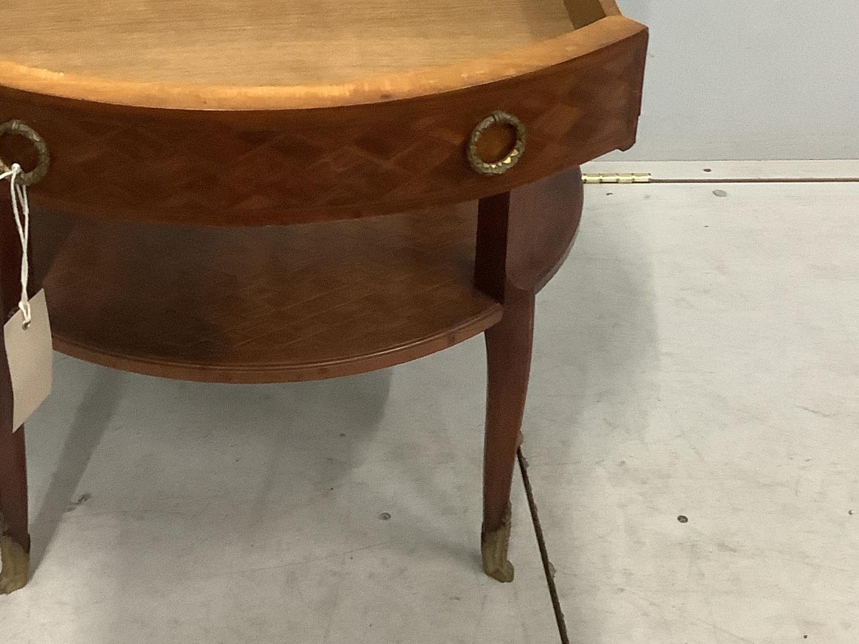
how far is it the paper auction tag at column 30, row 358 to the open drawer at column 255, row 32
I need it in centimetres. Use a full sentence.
distance from the paper auction tag at column 30, row 358 to the open drawer at column 255, row 32 is roughly 25.9 cm
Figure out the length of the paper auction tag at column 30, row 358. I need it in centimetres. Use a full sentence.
Tip to tip, the paper auction tag at column 30, row 358 measures about 9.5 cm.
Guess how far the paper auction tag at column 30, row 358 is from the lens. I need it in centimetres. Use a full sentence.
The paper auction tag at column 30, row 358 appears at a camera distance of 135.0 cm.
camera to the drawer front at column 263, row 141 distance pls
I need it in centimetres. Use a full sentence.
The depth of the drawer front at column 263, row 141 is 120.2 cm.
